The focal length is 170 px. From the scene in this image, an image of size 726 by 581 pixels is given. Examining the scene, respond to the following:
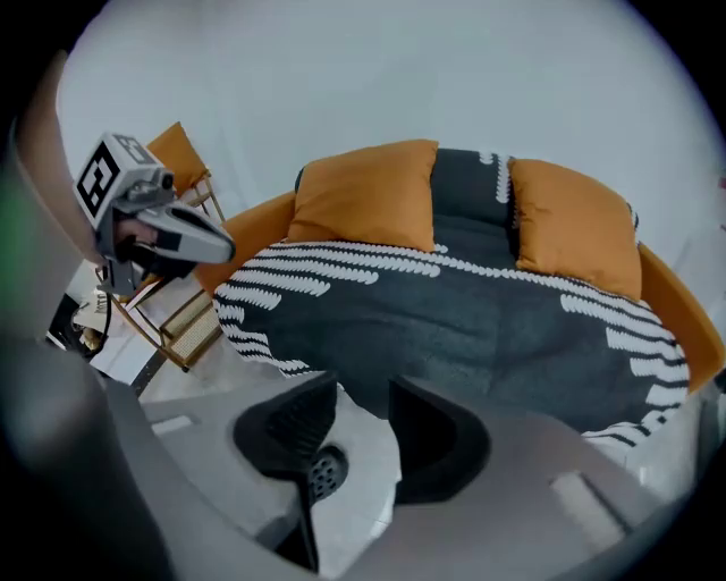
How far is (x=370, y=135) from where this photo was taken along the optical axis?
0.572 meters

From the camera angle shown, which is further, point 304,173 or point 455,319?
point 304,173

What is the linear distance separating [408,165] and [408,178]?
0.167 ft

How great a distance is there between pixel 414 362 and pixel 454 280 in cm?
20.7

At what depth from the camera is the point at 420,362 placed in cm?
23.1

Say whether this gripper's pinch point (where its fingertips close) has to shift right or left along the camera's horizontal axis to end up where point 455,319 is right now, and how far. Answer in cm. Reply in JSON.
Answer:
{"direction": "right", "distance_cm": 16.3}

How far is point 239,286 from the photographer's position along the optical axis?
17.80 inches

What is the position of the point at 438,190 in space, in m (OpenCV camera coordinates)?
(0.262, -0.346, 0.536)

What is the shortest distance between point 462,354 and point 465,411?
0.211 m

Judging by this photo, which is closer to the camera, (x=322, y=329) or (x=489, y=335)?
(x=489, y=335)

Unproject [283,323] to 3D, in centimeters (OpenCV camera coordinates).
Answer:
(-17.6, 7.9, 35.1)

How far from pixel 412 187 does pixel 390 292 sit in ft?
0.979

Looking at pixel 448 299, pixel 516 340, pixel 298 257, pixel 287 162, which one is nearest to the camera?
pixel 516 340

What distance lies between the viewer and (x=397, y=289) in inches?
13.52

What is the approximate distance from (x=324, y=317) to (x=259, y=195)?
1123 millimetres

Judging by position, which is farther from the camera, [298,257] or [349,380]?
[298,257]

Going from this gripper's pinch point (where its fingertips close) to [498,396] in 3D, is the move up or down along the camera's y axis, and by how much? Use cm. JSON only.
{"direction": "down", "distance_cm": 9.5}

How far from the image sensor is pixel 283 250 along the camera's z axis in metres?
0.564

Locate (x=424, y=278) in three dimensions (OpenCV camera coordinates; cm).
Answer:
(13.0, -2.0, 35.8)

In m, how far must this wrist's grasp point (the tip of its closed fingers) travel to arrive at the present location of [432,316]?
0.217

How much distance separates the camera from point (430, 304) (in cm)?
30.5

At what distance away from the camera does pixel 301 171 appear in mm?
709

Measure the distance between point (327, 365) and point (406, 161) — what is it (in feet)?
1.823

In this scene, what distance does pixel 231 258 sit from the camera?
0.161 metres

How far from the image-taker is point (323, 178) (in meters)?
0.527

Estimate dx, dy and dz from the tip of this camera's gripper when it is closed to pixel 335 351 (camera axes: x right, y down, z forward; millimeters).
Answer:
(-43, 58, 182)

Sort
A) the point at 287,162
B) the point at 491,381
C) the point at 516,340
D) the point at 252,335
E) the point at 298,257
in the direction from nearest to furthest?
the point at 491,381 → the point at 516,340 → the point at 252,335 → the point at 298,257 → the point at 287,162
